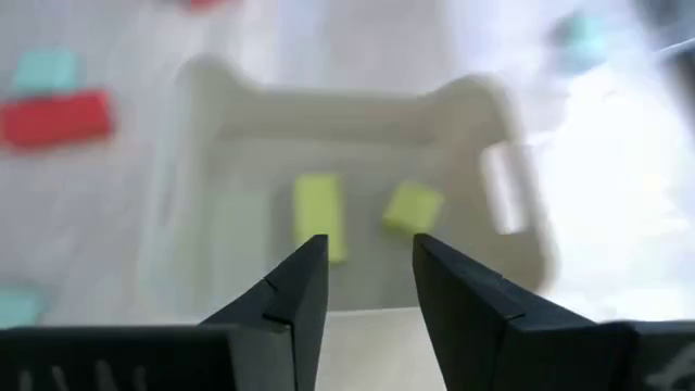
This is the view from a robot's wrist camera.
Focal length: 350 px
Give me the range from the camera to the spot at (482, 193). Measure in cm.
23.2 cm
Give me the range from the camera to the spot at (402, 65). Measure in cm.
31.8 cm
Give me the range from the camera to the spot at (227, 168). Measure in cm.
24.7 cm
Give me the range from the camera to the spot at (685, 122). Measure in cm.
35.7 cm
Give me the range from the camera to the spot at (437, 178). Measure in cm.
27.4 cm
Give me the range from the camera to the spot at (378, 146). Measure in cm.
27.5 cm
